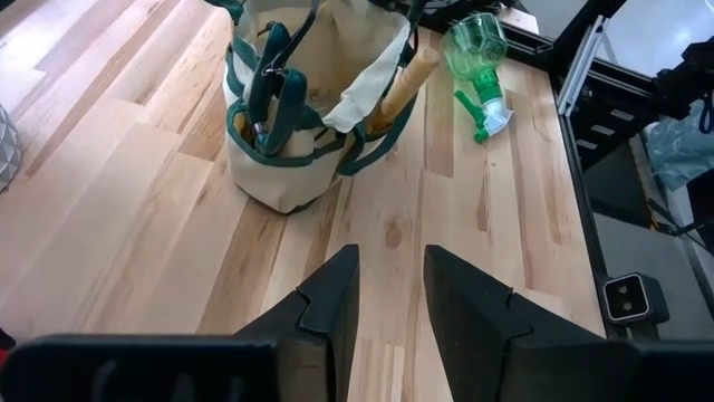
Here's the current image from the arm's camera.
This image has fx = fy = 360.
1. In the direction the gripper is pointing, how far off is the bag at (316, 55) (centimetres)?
33.0 centimetres.
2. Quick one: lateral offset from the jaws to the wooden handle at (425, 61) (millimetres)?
35 millimetres right.
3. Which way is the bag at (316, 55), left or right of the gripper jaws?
Left.
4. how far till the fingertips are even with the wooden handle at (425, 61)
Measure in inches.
6.7 inches.
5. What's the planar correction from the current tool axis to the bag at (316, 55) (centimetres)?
5.9 centimetres left, 7.4 centimetres up.
